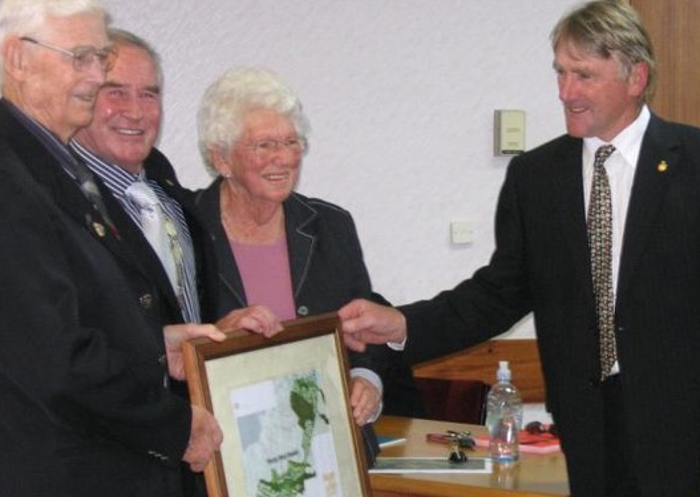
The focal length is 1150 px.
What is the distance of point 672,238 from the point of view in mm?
3088

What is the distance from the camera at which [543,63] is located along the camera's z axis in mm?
5432

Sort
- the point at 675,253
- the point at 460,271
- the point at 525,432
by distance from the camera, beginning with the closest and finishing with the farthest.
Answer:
the point at 675,253
the point at 525,432
the point at 460,271

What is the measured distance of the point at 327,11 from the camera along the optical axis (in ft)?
16.7

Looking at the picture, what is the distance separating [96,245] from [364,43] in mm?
3049

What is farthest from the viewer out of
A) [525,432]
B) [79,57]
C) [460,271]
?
[460,271]

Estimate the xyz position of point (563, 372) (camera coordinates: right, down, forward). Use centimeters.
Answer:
(61, 35, 326)

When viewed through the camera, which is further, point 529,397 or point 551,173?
point 529,397

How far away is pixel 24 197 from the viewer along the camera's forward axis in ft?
7.16

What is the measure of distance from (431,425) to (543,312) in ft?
2.28

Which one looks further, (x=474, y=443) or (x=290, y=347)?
(x=474, y=443)

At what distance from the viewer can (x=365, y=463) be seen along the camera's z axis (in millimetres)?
2893

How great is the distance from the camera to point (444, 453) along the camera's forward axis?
3474 millimetres

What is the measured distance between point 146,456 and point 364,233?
9.97ft

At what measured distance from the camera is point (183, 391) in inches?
104

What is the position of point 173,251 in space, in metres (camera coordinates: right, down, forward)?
(-0.43, 0.01, 2.79)

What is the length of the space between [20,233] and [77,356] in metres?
0.25

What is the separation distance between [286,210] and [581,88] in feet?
2.92

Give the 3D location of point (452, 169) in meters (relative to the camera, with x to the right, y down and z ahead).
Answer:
(0.48, -0.37, 5.40)

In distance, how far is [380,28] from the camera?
520cm

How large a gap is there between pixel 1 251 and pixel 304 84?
122 inches

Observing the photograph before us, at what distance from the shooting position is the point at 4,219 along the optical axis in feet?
7.04

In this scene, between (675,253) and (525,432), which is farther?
(525,432)
